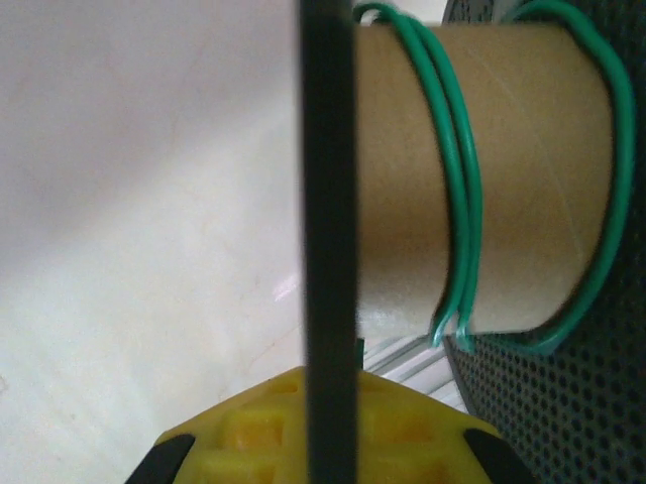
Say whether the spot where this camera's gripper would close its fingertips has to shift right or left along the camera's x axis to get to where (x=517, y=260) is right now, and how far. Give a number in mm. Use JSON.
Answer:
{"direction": "right", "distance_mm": 40}

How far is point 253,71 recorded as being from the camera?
252mm

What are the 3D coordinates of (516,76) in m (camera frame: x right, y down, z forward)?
(0.040, -0.034, 0.082)

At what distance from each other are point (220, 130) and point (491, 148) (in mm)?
216

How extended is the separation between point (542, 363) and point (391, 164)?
75 mm

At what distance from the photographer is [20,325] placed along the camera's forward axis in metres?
0.290

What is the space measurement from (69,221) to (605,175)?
0.298m

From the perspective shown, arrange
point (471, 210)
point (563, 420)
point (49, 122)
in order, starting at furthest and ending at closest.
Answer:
1. point (49, 122)
2. point (563, 420)
3. point (471, 210)

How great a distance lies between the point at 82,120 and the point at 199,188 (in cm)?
8.1

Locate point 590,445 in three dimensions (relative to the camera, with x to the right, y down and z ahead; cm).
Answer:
(6.3, 4.8, 9.3)

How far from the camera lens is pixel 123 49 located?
0.237 meters

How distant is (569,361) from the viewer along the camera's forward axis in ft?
0.320

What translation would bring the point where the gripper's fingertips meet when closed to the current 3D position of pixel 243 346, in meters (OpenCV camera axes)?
(-0.067, 0.051, 0.230)

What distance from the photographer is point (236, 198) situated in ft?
0.915

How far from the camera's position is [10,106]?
9.42 inches

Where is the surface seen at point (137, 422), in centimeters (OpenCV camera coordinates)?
(-15.9, 15.5, 33.6)

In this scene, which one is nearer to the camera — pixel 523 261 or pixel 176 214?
pixel 523 261

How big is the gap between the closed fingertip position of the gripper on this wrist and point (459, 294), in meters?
0.037

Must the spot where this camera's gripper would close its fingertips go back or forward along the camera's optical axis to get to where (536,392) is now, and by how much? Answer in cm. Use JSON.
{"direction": "forward", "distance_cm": 1.9}

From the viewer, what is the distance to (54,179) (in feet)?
0.846

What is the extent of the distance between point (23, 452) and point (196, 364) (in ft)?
0.545

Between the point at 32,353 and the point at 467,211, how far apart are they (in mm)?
346

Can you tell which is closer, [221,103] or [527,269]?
[527,269]

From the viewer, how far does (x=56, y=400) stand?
12.47 inches

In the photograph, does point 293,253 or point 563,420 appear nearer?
point 563,420

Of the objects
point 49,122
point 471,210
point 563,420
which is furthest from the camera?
point 49,122

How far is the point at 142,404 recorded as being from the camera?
0.330 meters
